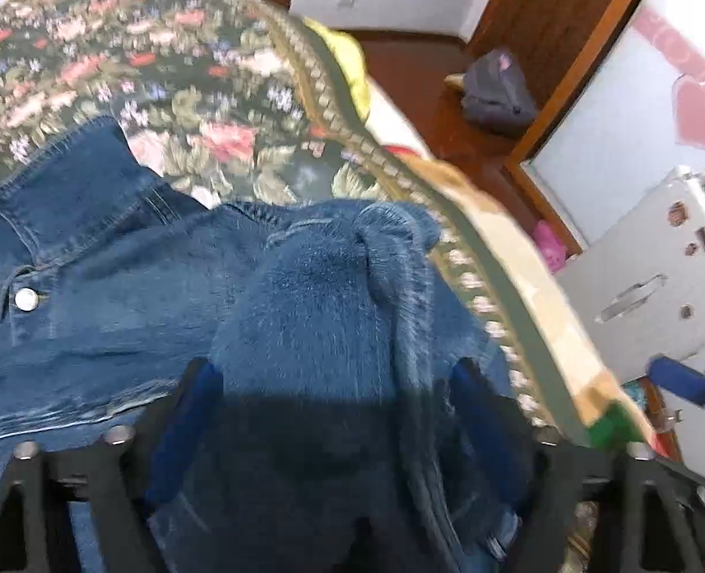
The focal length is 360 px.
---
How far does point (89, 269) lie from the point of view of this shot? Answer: Around 7.5 inches.
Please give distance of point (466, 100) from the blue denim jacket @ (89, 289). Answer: Around 60.2 inches.
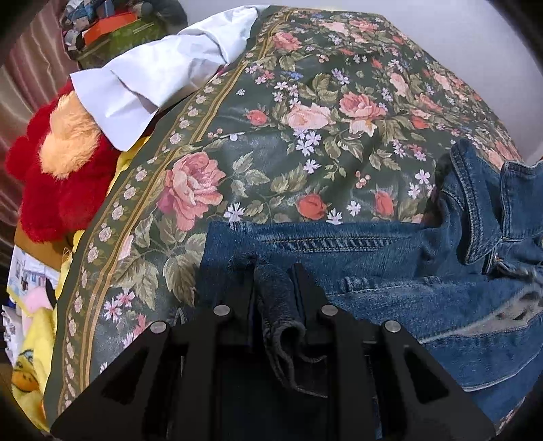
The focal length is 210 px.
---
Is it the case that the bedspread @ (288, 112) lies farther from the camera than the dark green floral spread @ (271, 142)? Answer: Yep.
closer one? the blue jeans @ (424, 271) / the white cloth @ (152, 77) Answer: The blue jeans.
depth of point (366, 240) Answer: Around 5.1 inches.
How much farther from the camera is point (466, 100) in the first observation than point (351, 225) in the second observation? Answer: 46.4 inches.
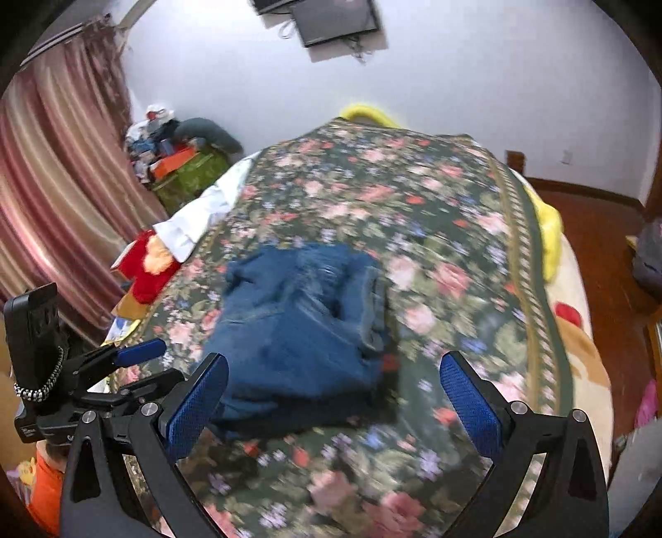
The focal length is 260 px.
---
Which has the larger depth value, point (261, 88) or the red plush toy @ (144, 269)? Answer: Point (261, 88).
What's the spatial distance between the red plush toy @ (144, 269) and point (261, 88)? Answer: Around 50.1 inches.
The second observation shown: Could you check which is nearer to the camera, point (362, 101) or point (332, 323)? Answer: Point (332, 323).
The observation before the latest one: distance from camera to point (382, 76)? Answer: Around 9.3 inches.
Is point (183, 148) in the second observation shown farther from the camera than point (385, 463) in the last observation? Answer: Nope.
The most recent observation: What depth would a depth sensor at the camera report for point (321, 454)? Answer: Around 8.2 inches.
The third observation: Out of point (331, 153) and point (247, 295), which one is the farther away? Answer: Point (331, 153).
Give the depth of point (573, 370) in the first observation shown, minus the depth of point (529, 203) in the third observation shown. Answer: -3.8 inches.
